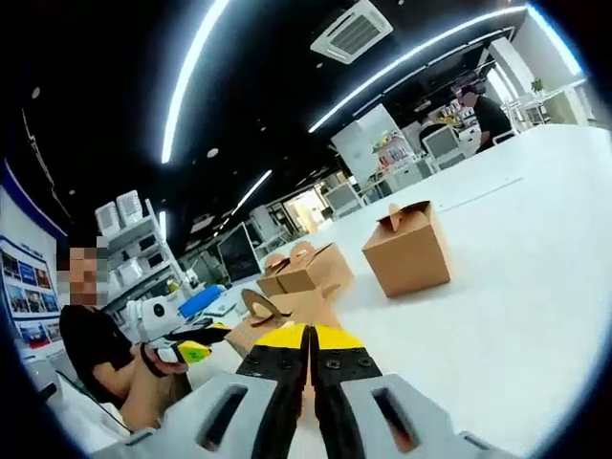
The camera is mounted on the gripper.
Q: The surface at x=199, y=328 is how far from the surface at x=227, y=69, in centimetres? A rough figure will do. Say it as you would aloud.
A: Two hundred forty centimetres
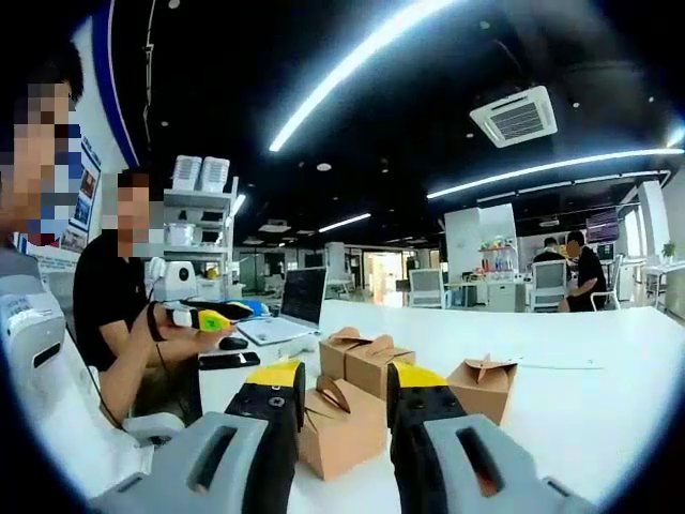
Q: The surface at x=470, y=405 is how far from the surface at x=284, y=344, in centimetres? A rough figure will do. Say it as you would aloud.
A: Sixty-one centimetres
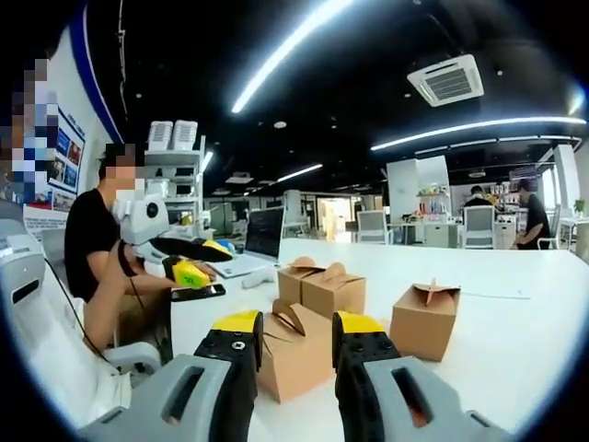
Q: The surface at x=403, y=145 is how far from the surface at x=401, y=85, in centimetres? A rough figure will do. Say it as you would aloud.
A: Two hundred forty-five centimetres
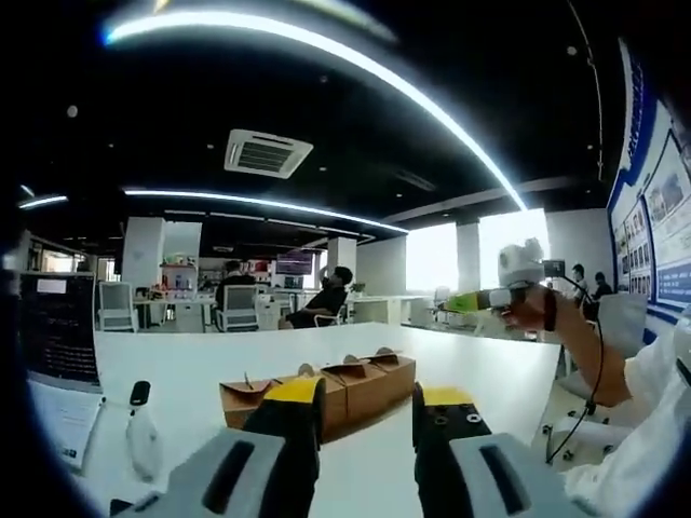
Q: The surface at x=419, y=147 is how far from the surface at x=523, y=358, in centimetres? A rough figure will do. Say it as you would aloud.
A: Two hundred seventy-five centimetres
